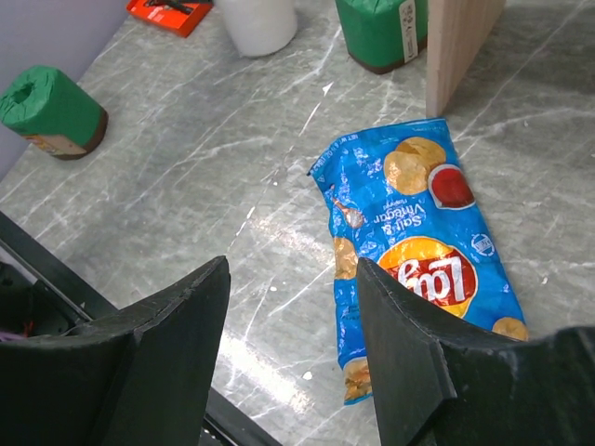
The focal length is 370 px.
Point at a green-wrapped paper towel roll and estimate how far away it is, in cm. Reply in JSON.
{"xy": [44, 106], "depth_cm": 53.3}
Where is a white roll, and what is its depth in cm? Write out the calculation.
Position in the image: (261, 27)
Opposite edges: (227, 28), (297, 28)
Size in the image = 297 − 227 = 70 px
Real size ≈ 10.8 cm
Distance = focal length × real size ÷ size in the image = 370 × 10.8 ÷ 70 = 57.1 cm
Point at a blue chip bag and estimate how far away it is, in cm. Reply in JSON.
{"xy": [400, 199], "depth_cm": 39.7}
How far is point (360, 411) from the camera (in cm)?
37.1
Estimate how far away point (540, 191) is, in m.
0.395
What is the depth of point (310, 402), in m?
0.387
